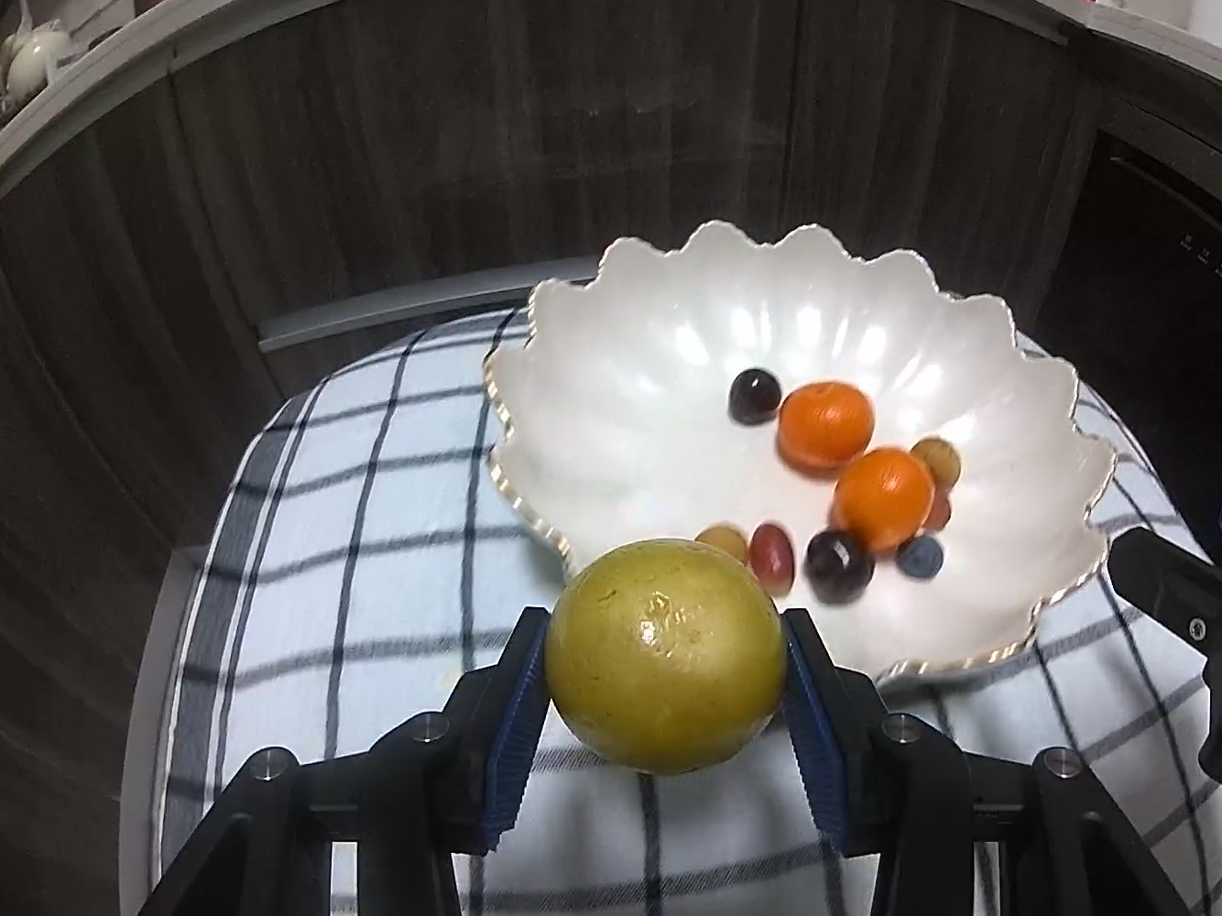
Wider than 0.07 meters? I mean the round yellow-green fruit located at x=662, y=651.
Answer:
nope
Which is nearer to us in this shot, the white scalloped bowl located at x=622, y=445 or the checked cloth located at x=367, y=569?
Answer:
checked cloth
How far is the round yellow-green fruit located at x=662, y=651 from where the picture was taken, in m?
Answer:
0.087
Estimate the true distance between the checked cloth located at x=367, y=569 and the white scalloped bowl located at x=622, y=445. Measure in m.
Answer:
0.137
